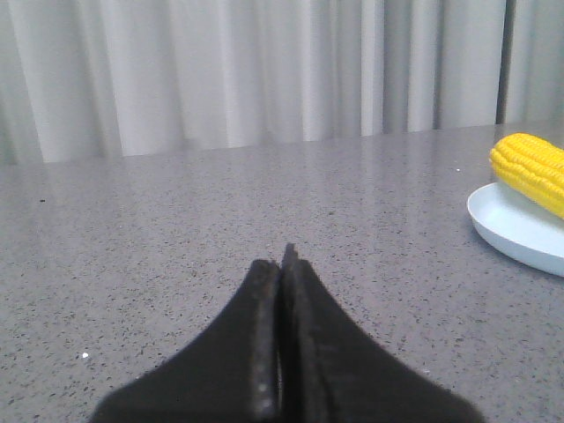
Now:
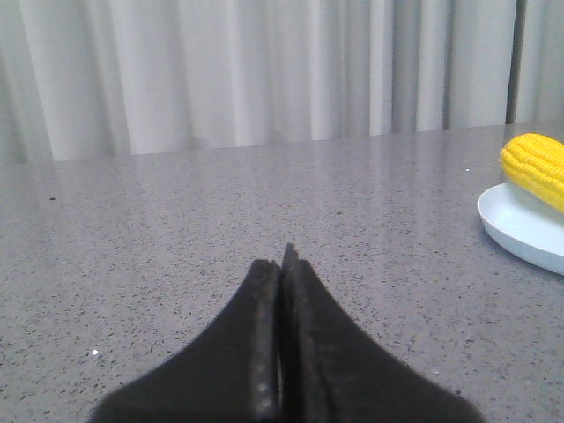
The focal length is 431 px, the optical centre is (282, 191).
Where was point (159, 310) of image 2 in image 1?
[149, 312]
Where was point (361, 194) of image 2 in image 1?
[353, 194]
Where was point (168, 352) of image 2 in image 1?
[159, 355]
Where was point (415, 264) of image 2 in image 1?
[406, 264]
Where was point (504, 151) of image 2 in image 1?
[494, 151]
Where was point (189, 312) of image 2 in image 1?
[180, 314]
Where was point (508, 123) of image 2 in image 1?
[498, 123]
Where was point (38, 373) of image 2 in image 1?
[27, 376]
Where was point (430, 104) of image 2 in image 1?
[421, 104]
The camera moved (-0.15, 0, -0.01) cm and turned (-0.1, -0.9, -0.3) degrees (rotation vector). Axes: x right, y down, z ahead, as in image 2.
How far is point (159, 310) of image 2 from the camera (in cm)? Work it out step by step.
Same point in image 1: (149, 312)
Lens distortion: small
With the camera's turn undone = (149, 312) rotated by (0.1, 0.9, 0.3) degrees = (156, 310)
Disparity in x = 156 − 159 = -3 px, too small to triangulate
Depth by eye ≈ 29.5 cm
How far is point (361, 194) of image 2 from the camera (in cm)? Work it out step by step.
Same point in image 1: (353, 194)
Lens distortion: small
With the camera's turn undone = (353, 194) rotated by (0.1, 0.9, 0.3) degrees = (360, 194)
Disparity in x = 360 − 361 = -1 px, too small to triangulate
Depth by eye ≈ 48.4 cm
